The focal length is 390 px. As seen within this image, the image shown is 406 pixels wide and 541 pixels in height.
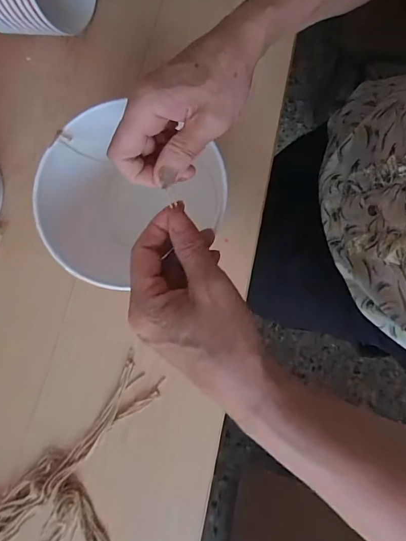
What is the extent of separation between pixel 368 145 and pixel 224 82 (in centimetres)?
25.6

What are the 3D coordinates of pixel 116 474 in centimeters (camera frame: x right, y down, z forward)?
(-7.9, 17.9, 47.5)

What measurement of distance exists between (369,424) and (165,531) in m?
0.268

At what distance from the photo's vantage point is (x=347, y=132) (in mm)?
441

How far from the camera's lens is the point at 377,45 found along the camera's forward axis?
565 millimetres

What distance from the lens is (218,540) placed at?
70.0 cm

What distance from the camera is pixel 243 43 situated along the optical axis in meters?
0.229

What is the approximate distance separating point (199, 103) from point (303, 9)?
0.395 feet

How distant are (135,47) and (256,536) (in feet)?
2.409

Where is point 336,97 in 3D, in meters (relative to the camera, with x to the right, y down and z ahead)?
(0.360, -0.476, 0.914)

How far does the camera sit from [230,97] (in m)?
0.239

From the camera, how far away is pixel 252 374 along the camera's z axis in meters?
0.258

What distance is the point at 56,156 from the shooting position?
33.4 centimetres

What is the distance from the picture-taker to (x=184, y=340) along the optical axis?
263mm

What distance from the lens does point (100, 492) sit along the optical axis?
0.477m

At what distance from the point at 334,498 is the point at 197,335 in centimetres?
13.5

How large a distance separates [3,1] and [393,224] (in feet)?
1.533

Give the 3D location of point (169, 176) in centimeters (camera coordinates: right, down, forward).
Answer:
(-2.3, -7.4, 27.2)
